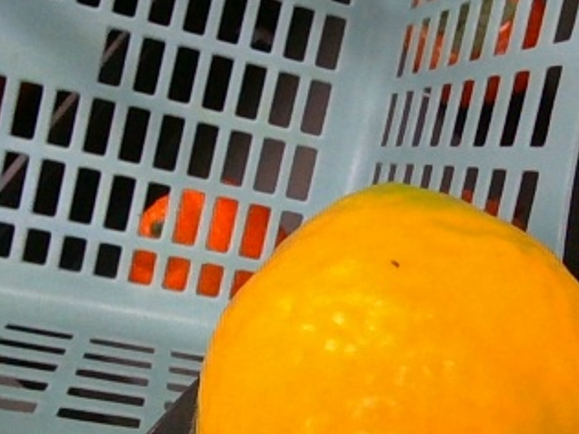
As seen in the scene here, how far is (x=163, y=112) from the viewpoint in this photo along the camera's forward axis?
0.982ft

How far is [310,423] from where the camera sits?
0.067m

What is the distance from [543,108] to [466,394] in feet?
0.525

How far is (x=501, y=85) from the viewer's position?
0.216 meters

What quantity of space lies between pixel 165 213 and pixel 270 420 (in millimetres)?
238

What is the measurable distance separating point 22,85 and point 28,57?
0.012 metres

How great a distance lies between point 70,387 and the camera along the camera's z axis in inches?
9.43

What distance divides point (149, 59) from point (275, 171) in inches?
2.71

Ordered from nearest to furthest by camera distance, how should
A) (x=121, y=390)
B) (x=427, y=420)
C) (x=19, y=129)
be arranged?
(x=427, y=420), (x=121, y=390), (x=19, y=129)

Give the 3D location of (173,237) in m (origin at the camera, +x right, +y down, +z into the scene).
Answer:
(-0.047, 0.008, 0.305)

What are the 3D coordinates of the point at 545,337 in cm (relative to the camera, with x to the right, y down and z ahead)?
(2.5, 1.2, 7.1)

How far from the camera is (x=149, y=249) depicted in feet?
0.994

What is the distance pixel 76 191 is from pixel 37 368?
0.083 metres

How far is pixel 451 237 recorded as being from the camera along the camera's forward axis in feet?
0.249

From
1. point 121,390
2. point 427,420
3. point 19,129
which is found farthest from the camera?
point 19,129

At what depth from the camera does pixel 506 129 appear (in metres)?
0.226

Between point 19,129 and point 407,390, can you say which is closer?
point 407,390

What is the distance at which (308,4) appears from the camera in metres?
0.306

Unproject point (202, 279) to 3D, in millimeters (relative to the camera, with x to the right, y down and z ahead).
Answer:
(-36, 26, 310)

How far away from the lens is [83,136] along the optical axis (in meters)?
0.296

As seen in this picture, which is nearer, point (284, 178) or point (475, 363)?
point (475, 363)

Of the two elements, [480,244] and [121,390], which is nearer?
[480,244]

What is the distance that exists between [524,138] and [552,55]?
2.3 cm
